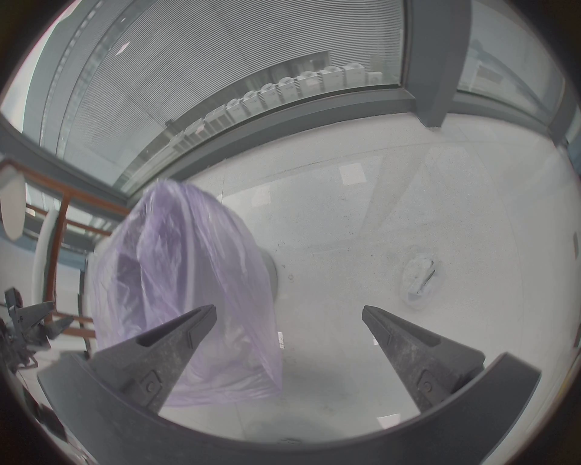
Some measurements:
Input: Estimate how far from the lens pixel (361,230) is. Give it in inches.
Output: Estimated at 12.0in.
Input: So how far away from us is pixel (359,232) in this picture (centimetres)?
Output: 30.6cm.
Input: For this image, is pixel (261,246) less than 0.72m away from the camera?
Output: yes
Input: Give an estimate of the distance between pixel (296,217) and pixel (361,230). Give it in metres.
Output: Looks like 0.144m.
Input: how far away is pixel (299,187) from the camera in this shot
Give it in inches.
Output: The camera is 14.9in from pixel (299,187).
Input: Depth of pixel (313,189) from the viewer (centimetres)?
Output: Its depth is about 36.4cm.
